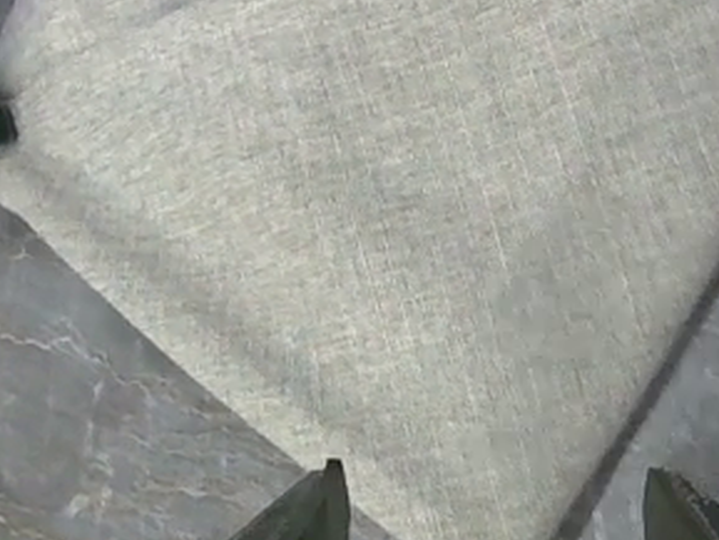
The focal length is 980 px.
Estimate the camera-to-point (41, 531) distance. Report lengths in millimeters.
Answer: Roughly 312 millimeters from the viewpoint.
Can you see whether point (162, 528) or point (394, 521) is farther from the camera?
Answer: That would be point (162, 528).
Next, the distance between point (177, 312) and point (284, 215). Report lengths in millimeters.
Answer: approx 42 millimeters
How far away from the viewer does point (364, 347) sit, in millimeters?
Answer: About 232 millimeters from the camera.
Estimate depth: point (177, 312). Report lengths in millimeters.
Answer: Close to 264 millimeters.
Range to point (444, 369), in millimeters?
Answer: Somewhere near 221 millimeters.
